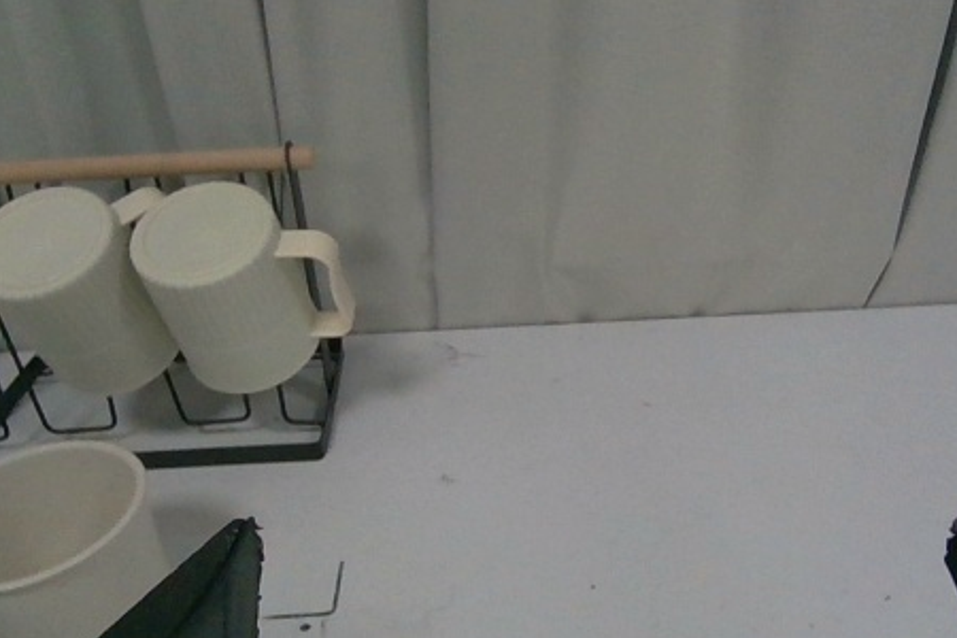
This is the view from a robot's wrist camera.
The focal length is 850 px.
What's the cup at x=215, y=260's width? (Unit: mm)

92

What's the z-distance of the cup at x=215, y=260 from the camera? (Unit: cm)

42.2

